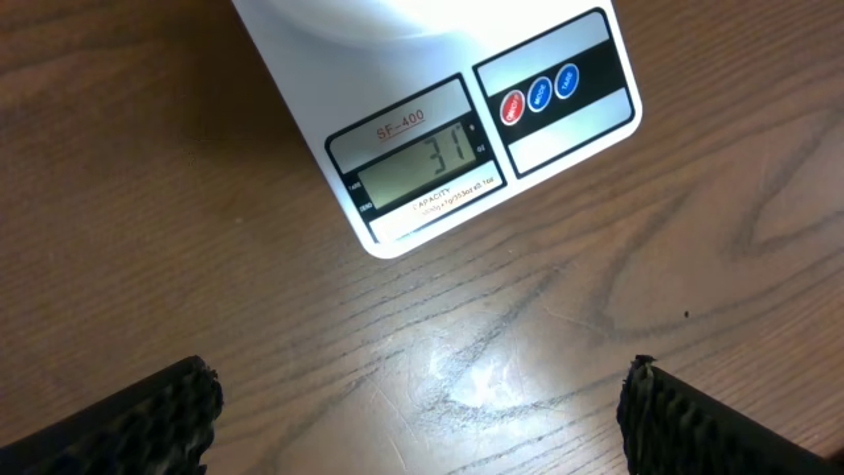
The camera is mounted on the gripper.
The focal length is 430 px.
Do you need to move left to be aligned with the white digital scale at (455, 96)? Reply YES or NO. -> NO
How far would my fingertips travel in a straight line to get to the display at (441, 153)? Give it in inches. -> 4.8 inches
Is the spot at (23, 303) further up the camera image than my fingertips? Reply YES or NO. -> YES
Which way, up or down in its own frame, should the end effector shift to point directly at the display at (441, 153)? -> up
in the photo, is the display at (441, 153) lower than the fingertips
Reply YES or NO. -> NO
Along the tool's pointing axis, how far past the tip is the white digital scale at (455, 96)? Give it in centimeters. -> 12.6 centimeters
